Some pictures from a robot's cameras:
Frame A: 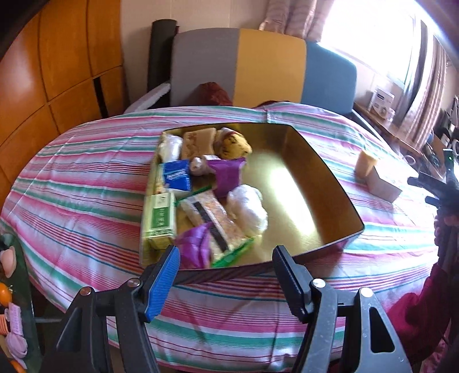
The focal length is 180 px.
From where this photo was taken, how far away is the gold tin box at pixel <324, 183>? approx. 26.6 cm
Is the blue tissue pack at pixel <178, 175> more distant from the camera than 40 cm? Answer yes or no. no
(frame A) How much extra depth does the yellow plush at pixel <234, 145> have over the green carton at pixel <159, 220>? approx. 8.0 cm
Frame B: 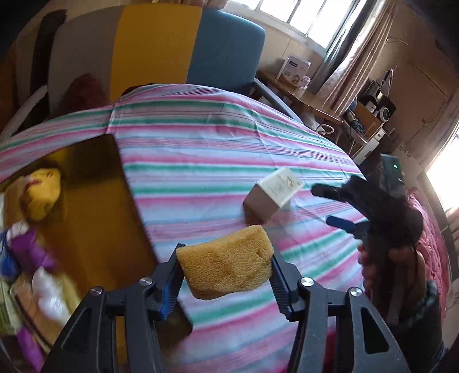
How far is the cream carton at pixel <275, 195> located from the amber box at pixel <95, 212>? approx. 26.3 cm
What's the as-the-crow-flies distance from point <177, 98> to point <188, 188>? approx. 23.2 cm
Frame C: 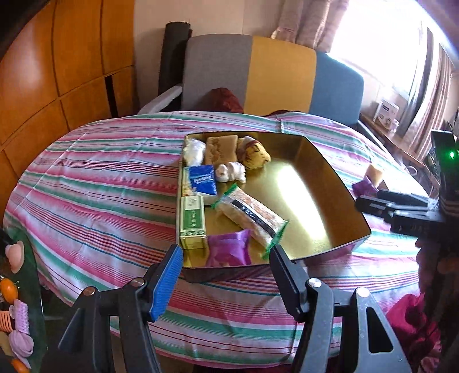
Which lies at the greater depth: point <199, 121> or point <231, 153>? point <199, 121>
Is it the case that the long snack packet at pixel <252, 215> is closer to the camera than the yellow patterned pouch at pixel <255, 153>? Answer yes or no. yes
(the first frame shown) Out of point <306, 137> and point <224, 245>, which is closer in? point <224, 245>
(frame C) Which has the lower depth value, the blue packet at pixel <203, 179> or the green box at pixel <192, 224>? the green box
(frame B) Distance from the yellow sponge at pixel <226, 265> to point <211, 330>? approx. 14.5 cm
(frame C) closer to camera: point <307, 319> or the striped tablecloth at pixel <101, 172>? point <307, 319>
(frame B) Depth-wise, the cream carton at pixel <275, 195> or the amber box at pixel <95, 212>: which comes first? the amber box
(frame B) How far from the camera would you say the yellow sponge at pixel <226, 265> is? approx. 8.1 cm
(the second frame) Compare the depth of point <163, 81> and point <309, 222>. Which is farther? point <163, 81>
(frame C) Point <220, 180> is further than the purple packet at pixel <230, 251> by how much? approx. 10.6 cm
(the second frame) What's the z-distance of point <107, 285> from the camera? approx. 15.5 cm
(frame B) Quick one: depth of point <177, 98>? approx. 34.5 cm
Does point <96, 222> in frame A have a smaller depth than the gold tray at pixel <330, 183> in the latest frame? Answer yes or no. yes
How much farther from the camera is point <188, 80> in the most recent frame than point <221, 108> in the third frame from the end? 36.4 cm
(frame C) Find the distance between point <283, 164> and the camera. approx. 37.6 cm
